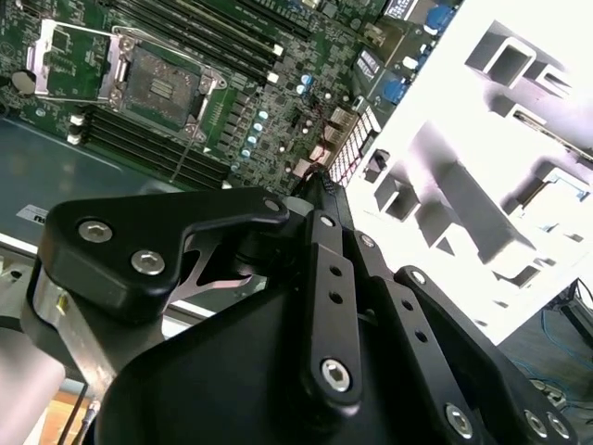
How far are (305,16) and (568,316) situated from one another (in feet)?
3.97

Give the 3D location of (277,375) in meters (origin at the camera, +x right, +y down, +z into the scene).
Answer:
(-0.003, 0.029, 0.068)

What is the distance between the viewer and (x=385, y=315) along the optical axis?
0.301 feet

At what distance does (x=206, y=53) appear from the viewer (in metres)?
0.31

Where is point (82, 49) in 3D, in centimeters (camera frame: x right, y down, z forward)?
(-18.4, -14.8, 31.5)

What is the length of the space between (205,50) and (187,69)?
0.02 m

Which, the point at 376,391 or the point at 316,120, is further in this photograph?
the point at 316,120

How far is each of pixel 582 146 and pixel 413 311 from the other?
0.38 meters

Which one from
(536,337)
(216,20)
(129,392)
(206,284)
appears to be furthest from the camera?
(536,337)

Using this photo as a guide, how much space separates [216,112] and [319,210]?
246 millimetres

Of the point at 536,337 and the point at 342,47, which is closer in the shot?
the point at 342,47

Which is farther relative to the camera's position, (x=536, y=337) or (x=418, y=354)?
(x=536, y=337)

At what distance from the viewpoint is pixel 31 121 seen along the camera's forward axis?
351 millimetres

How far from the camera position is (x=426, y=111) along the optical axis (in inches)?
7.24

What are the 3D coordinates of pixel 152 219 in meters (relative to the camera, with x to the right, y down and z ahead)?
(-0.034, 0.000, 0.086)

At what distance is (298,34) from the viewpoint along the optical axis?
300 mm

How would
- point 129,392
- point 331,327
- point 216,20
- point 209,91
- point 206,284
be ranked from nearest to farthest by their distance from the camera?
point 129,392, point 331,327, point 206,284, point 216,20, point 209,91

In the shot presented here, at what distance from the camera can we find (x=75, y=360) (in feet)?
0.24

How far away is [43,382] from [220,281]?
0.42 m

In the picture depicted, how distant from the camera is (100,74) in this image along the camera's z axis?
1.068ft

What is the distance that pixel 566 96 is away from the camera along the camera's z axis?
0.31 m

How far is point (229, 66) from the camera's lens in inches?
12.47

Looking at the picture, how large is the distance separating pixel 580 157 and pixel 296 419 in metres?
0.42
